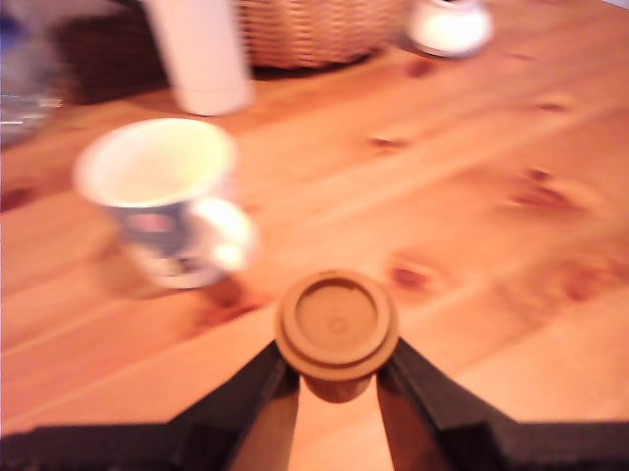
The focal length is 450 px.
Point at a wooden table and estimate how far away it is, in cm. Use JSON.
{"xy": [491, 246], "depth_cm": 29.7}
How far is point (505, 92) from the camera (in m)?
0.425
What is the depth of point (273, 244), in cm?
31.0
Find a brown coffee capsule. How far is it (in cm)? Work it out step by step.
Location: (336, 325)
Opposite edges: (274, 326), (398, 326)
Size in the image = 398 - 274 = 124 px
Actual size ≈ 3.0 cm
Distance from the camera = focal length * actual size / size in the image = 450 * 3.0 / 124 = 10.9 cm
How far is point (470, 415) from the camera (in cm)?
8.0
